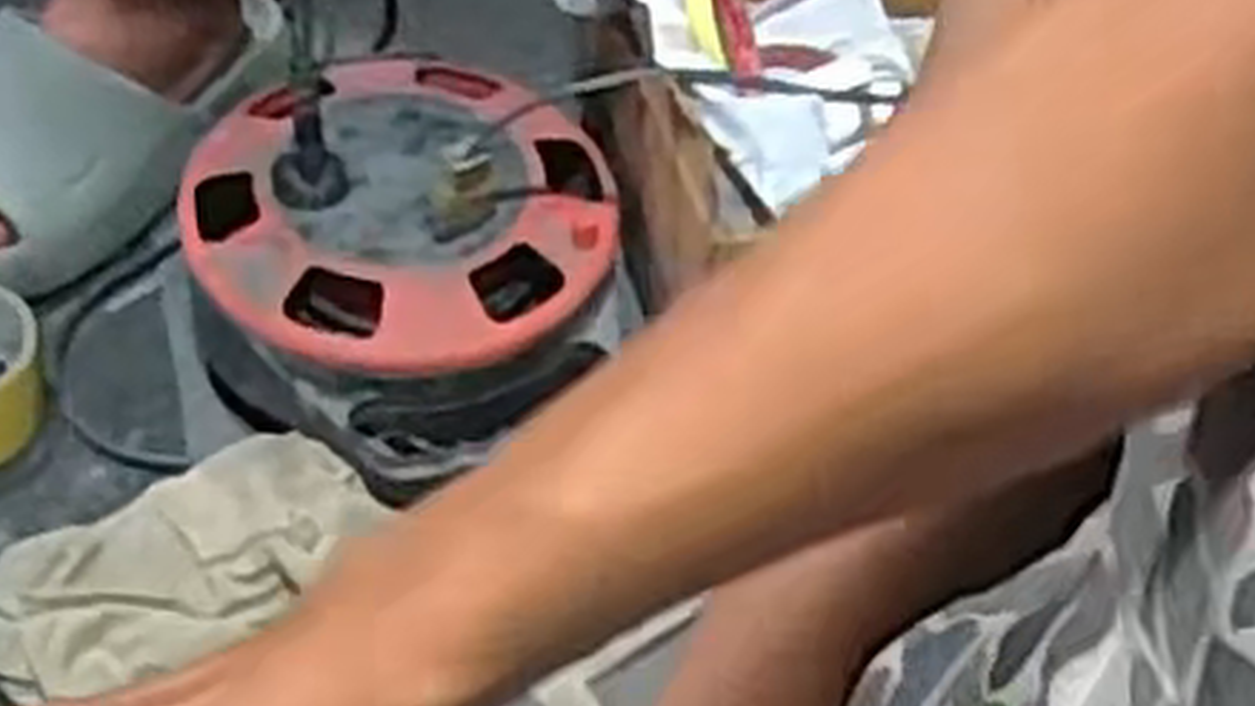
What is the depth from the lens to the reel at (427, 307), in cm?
90.7
